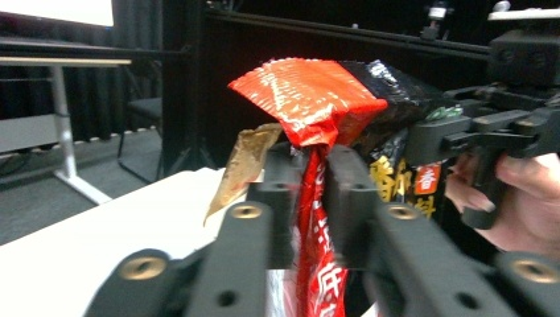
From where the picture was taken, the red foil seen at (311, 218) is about 11 centimeters away.
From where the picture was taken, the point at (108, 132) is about 227 centimeters away.
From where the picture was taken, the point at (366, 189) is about 8 centimeters away.
